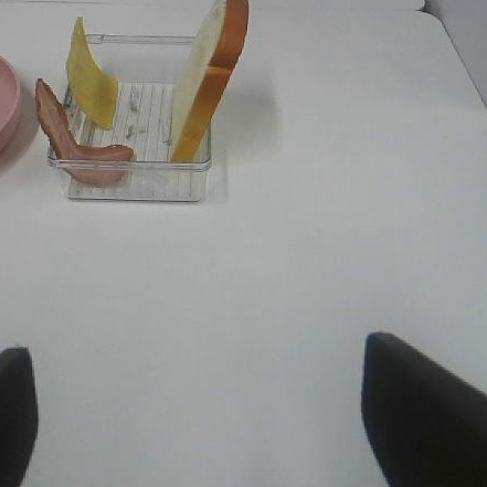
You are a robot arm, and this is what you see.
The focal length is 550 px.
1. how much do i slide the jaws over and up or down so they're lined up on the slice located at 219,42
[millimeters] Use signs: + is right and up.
[+28, +59]
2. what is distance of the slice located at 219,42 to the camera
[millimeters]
420
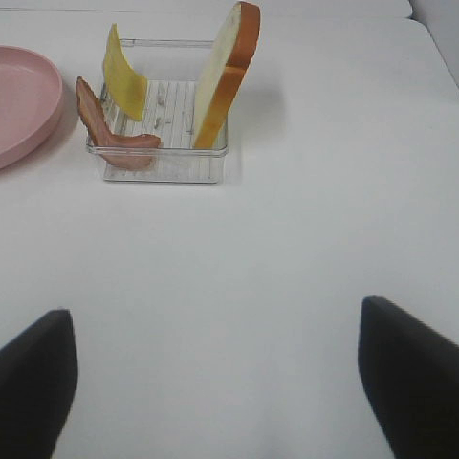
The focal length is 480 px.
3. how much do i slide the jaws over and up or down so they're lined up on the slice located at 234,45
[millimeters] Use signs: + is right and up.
[+28, +59]
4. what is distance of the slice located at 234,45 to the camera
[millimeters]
421
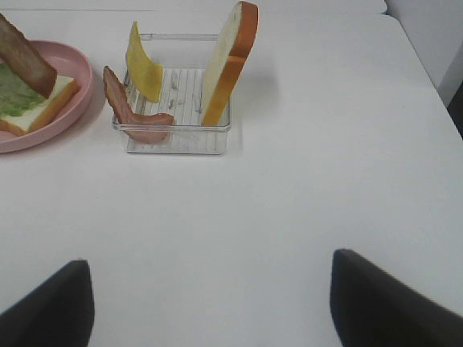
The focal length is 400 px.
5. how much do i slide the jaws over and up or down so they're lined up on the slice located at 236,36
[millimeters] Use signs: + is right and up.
[+39, +60]
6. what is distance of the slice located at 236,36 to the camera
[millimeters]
420
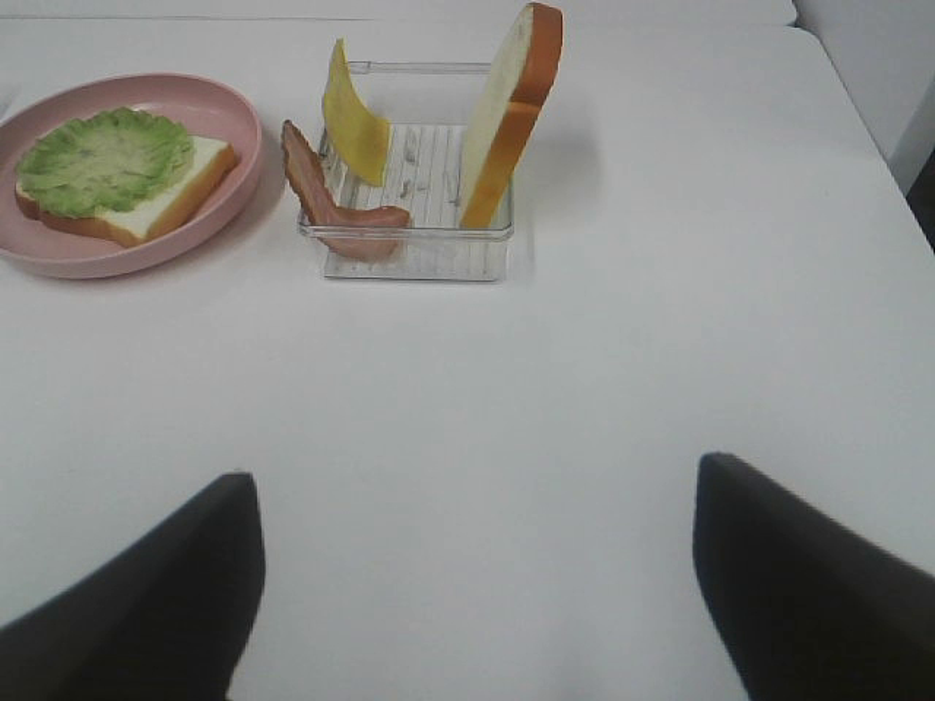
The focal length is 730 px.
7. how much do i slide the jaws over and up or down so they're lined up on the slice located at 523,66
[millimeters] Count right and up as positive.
[+39, +60]
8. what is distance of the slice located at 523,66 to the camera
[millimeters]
421
